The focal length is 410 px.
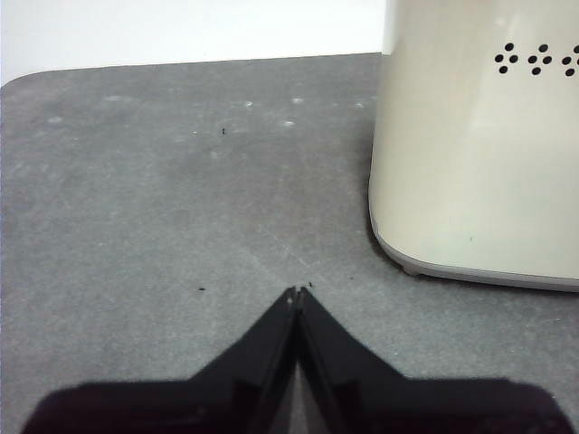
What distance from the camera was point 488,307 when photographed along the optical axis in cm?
25.3

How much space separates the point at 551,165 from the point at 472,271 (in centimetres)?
7.8

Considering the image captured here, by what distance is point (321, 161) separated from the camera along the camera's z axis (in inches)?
15.91

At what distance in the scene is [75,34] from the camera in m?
0.631

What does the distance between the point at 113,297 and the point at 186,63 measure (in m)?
0.508

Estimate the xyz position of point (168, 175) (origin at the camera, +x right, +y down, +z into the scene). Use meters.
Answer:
(-0.121, -0.040, 0.389)

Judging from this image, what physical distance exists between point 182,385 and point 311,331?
0.046 metres

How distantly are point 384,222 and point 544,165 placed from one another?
3.72 inches

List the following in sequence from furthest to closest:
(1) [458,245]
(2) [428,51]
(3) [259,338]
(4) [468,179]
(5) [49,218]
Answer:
(5) [49,218] > (1) [458,245] > (4) [468,179] > (2) [428,51] > (3) [259,338]

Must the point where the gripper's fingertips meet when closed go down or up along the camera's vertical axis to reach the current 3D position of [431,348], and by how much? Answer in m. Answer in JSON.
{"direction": "down", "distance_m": 0.047}

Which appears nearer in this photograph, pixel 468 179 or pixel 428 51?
pixel 428 51

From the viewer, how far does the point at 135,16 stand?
0.626m

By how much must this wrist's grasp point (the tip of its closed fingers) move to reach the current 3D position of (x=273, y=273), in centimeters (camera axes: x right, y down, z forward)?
(-1.5, 1.1, 14.9)

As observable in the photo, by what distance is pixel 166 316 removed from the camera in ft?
0.837

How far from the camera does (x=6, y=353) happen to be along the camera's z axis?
9.31 inches

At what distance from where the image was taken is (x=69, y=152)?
0.433 meters

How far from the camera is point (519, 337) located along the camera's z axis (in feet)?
0.772

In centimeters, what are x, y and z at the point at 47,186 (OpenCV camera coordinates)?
(-22.9, -2.9, 38.1)

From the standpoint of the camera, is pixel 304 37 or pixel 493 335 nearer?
pixel 493 335

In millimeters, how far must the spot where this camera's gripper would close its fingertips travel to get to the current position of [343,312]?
128

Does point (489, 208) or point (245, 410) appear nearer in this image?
point (245, 410)

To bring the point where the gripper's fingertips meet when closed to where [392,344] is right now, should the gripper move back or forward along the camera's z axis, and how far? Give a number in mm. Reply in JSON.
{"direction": "forward", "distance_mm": 102}

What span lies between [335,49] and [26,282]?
0.580 m

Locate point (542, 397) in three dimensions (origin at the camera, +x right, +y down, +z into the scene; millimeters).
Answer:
(33, 24, 55)

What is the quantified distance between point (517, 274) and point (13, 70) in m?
0.755

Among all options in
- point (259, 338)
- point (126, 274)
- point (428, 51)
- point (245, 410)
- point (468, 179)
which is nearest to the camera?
point (245, 410)

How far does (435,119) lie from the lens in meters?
0.201
